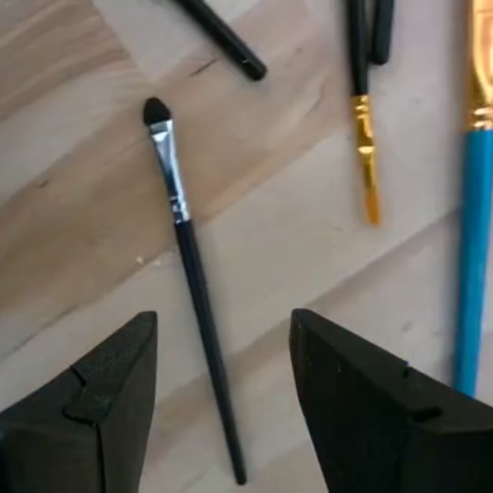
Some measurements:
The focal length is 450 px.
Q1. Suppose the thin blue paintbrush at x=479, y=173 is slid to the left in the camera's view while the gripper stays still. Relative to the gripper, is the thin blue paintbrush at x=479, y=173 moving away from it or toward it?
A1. toward it

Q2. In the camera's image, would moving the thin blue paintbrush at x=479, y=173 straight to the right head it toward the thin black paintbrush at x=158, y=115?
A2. no

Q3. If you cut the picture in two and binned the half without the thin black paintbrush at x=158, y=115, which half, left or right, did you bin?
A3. right

